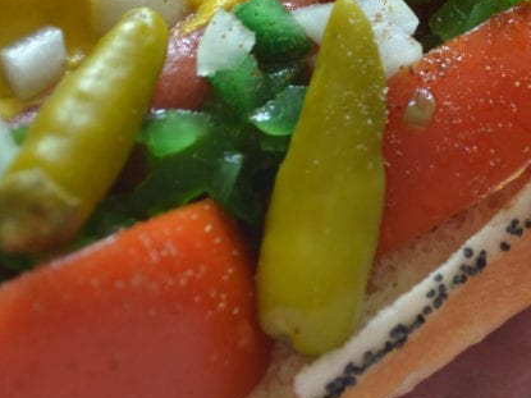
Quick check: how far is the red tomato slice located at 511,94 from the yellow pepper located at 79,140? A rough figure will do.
approximately 0.07 m
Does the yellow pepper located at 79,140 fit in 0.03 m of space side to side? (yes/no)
yes
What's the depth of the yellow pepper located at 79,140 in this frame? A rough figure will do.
approximately 0.29 m
